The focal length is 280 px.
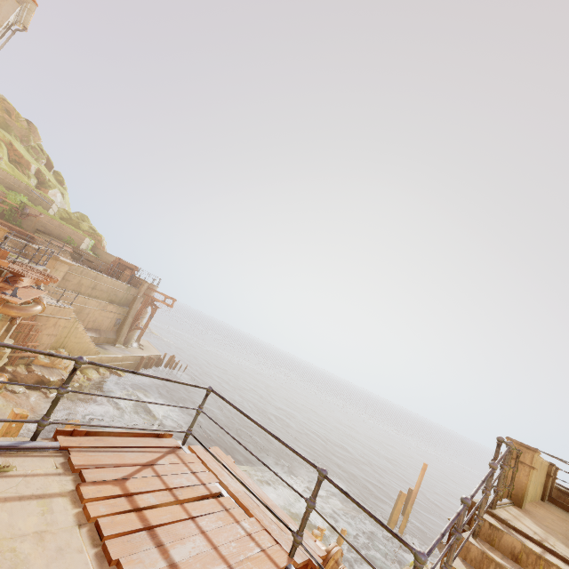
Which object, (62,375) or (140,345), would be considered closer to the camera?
(62,375)

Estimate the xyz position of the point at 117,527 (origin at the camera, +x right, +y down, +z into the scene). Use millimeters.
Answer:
(-1475, 2152, 2518)

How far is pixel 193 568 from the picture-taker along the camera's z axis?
2.47 meters

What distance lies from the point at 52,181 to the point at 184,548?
42.8 meters

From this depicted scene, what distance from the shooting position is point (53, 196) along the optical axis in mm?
32688

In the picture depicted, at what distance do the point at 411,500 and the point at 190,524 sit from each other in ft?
79.8

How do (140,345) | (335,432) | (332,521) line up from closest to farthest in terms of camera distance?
(332,521) → (140,345) → (335,432)

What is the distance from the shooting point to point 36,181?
102ft

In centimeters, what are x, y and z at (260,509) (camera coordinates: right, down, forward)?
(-31, 297, 374)

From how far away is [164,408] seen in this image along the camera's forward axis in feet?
79.4

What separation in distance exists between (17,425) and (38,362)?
10052mm

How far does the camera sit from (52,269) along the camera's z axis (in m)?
18.5

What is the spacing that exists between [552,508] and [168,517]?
11.0m

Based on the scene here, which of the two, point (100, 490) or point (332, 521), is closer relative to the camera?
point (100, 490)

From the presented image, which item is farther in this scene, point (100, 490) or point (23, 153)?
point (23, 153)

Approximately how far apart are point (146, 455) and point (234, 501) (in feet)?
4.28

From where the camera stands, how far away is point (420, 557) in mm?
2457

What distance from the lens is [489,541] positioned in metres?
3.75

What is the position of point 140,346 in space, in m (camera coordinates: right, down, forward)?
(-16.89, 7.27, 33.47)

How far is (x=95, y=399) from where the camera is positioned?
19469 mm

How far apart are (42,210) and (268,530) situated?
31594mm

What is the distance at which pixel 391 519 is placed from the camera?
65.7ft

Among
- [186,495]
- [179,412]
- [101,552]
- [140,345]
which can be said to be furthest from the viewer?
[140,345]
